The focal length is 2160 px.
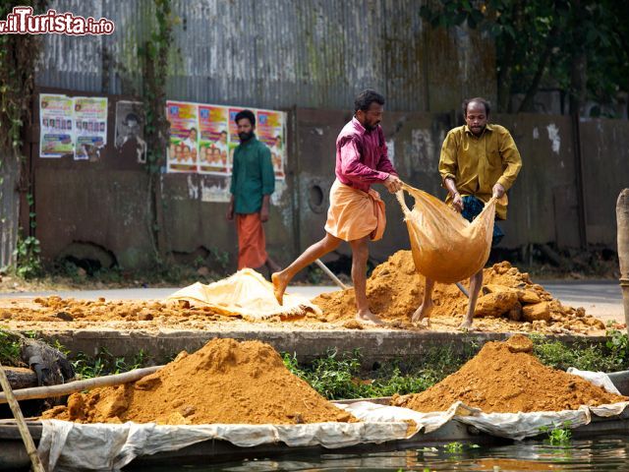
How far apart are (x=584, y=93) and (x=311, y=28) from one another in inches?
248

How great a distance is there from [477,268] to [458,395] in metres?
2.86

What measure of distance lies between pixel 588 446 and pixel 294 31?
59.3 ft

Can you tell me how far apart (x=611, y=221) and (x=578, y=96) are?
7.31 ft

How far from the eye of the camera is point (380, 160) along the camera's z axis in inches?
690

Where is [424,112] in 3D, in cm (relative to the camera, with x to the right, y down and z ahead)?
(160, -180, 3151)

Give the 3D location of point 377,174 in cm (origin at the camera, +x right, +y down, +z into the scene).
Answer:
(48, -46, 1634)

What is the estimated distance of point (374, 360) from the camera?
51.7 feet

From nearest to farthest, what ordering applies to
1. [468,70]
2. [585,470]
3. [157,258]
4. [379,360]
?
[585,470]
[379,360]
[157,258]
[468,70]

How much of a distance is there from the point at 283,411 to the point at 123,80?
15.9m

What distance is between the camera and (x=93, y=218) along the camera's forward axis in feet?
88.1

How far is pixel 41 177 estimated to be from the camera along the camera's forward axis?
85.6 feet

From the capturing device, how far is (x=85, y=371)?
13.9 metres

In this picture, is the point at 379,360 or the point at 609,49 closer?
the point at 379,360

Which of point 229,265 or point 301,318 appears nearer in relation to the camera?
point 301,318

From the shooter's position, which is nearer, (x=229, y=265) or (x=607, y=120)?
(x=229, y=265)

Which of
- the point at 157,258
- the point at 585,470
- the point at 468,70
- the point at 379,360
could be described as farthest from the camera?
the point at 468,70

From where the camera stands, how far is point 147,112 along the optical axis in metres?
27.6

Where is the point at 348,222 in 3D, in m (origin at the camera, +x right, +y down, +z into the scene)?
(0.27, -0.10, 16.98)

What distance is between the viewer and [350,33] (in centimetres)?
3089

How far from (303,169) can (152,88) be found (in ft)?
9.91

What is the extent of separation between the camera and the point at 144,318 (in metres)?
16.4

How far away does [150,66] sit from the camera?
27631 millimetres
